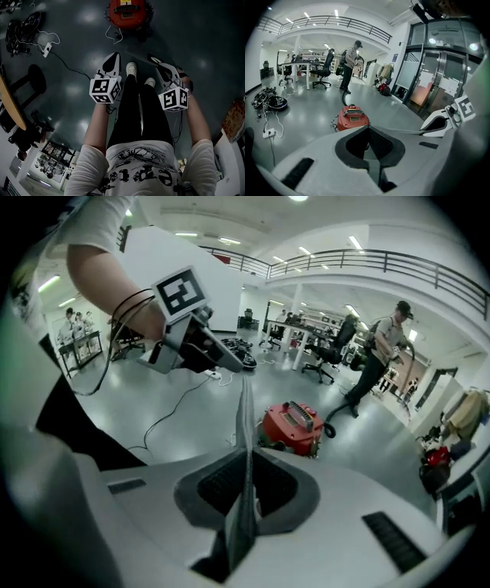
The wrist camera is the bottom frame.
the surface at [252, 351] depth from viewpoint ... 2.60 metres.
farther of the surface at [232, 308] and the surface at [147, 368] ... The surface at [232, 308].
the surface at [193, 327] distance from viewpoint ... 0.16 metres.
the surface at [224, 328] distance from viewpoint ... 4.15 metres.
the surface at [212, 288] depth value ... 2.93 metres.
